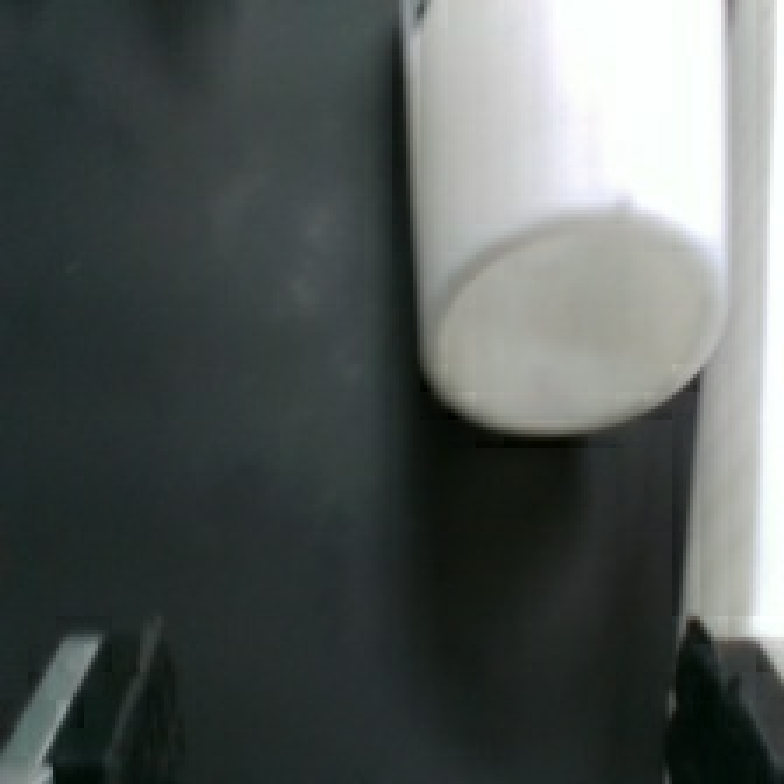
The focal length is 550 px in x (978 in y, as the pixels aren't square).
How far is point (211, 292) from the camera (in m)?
0.15
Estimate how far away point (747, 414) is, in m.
0.12
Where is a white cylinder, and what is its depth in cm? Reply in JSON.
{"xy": [561, 211], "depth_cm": 9.2}
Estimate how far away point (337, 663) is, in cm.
12.4
